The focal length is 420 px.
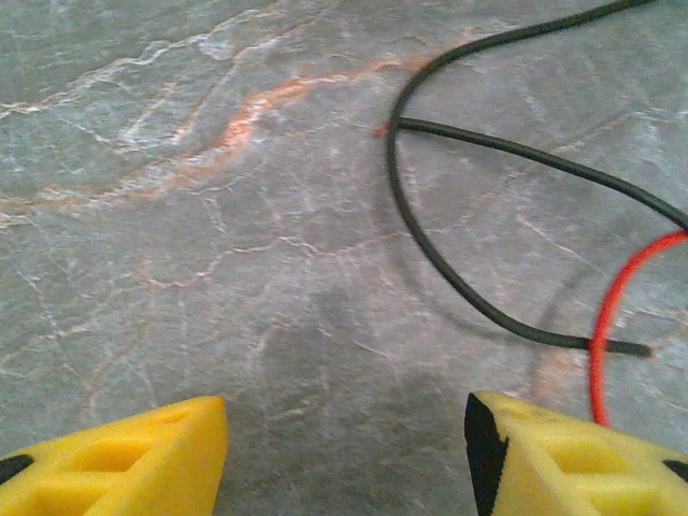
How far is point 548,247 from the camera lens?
0.401 ft

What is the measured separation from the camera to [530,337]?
0.114 m

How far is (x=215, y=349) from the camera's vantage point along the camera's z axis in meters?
0.112

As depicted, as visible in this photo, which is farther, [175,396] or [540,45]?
[540,45]

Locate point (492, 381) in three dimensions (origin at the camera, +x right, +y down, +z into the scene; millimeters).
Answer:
(42, 33, 114)

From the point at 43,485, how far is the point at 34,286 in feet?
0.230

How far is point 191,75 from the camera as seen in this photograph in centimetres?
12.6

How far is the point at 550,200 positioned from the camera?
125 millimetres

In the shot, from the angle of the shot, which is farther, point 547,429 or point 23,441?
point 23,441

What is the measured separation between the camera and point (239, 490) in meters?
0.106

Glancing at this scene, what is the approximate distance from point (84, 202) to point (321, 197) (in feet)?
0.217

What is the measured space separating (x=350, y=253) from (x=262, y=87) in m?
0.057

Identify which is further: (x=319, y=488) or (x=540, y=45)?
(x=540, y=45)

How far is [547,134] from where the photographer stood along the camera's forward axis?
12.9cm

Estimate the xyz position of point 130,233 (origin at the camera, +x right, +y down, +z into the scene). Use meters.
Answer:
(-0.057, -0.007, 0.116)

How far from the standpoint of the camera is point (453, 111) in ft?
0.422

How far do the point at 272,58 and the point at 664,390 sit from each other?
0.487 feet
